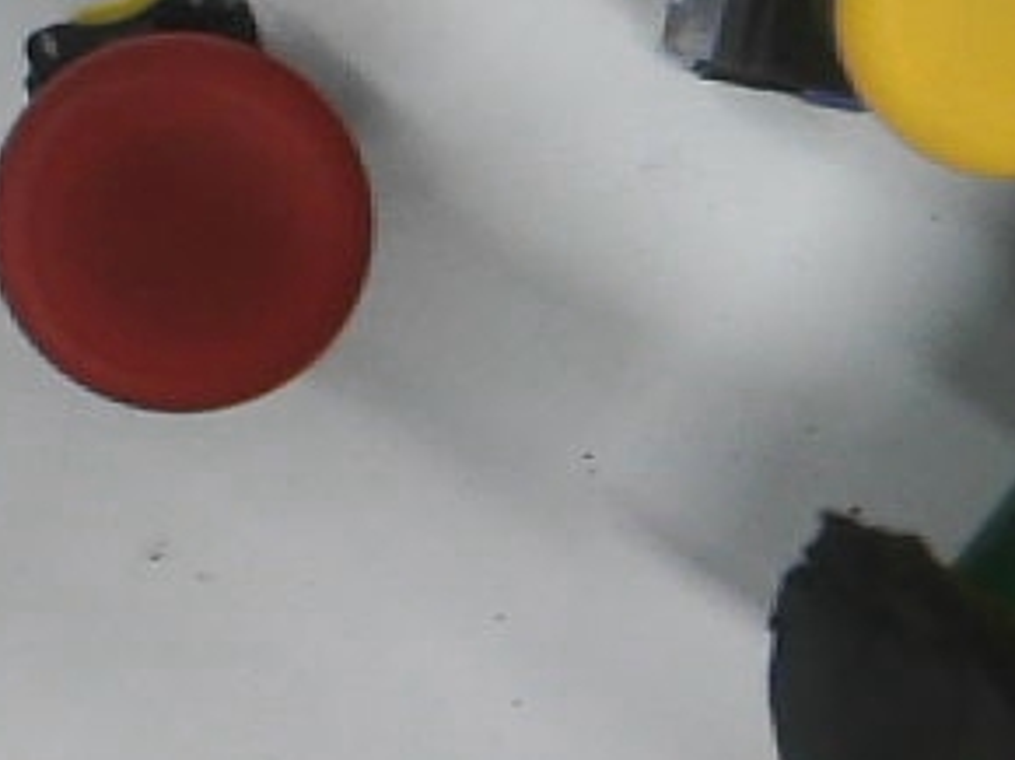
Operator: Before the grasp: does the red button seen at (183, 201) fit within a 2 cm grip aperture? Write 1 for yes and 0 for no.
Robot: 0
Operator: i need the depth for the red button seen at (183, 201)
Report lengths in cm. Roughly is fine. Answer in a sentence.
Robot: Its depth is about 17 cm.
